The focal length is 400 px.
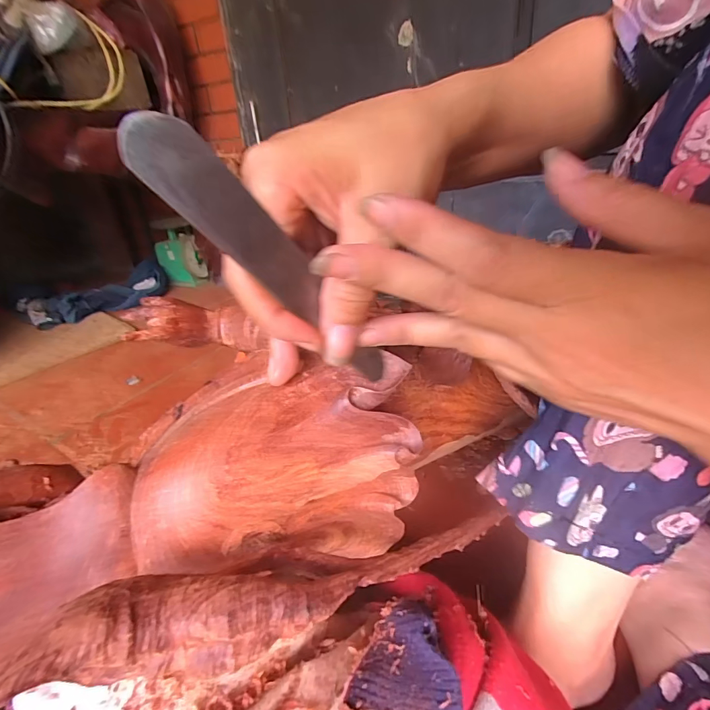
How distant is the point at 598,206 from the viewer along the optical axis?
0.142 m

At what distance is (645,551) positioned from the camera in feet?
0.733

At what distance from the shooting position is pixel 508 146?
0.698 feet

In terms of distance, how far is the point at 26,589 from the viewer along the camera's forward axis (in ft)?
0.441

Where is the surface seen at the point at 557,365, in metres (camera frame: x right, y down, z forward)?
(0.074, 0.004, 0.147)

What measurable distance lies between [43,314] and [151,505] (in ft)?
3.787

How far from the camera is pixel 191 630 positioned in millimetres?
117

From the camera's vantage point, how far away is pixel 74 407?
2.335 feet

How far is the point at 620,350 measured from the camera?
13.5 centimetres

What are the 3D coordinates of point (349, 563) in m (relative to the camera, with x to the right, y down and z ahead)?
(-0.002, 0.087, 0.169)

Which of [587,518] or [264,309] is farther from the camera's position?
[587,518]

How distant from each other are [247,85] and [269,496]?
1155mm

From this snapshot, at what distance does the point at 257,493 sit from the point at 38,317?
1185 millimetres

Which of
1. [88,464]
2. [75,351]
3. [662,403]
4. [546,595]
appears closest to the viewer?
[662,403]

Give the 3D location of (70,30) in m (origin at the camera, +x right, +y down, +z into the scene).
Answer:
(-0.575, -0.657, 0.817)

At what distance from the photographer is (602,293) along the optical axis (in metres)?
0.131

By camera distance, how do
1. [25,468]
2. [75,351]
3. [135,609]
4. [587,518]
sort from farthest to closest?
[75,351], [587,518], [25,468], [135,609]

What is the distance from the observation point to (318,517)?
18.4cm

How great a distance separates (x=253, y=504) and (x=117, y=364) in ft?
2.658

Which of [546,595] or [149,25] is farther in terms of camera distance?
[149,25]

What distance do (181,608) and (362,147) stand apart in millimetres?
163

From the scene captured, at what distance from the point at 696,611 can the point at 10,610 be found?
1.371 feet

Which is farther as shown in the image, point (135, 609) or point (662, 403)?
point (662, 403)
